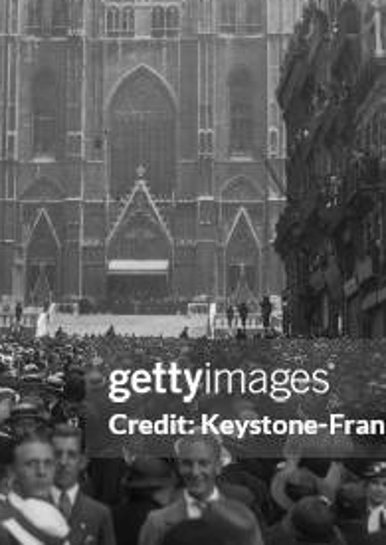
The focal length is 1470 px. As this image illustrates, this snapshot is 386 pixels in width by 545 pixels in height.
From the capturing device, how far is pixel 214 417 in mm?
7963

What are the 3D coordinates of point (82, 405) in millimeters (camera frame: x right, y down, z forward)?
(-836, 999, 11126)

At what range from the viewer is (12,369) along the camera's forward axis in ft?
80.3

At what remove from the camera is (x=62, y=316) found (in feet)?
251

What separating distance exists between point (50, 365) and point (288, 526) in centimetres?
1872

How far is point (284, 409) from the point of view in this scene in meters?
8.92

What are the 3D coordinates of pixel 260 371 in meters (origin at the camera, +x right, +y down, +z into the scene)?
(0.41, 0.60, 9.05)

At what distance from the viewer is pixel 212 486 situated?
6965 millimetres

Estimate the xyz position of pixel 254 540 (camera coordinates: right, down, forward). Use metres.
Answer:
(0.25, 1.09, 6.08)

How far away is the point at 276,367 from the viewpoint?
9665 millimetres

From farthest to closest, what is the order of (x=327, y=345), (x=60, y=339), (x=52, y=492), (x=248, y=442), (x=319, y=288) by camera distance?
(x=319, y=288) → (x=60, y=339) → (x=327, y=345) → (x=248, y=442) → (x=52, y=492)

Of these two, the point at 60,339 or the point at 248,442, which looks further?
the point at 60,339

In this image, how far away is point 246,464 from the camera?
9243 millimetres

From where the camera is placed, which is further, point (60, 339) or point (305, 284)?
point (305, 284)

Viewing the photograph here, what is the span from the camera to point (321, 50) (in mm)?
54144

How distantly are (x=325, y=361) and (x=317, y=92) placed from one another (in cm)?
4457

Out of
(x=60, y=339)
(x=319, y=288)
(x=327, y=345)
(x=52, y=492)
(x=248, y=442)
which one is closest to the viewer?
(x=52, y=492)

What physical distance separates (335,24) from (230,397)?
42087mm

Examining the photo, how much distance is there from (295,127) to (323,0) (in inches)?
450

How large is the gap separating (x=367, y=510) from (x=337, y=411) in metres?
1.20

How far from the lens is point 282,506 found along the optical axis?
27.7ft

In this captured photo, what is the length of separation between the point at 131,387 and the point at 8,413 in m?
2.53

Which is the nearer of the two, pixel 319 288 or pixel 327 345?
pixel 327 345
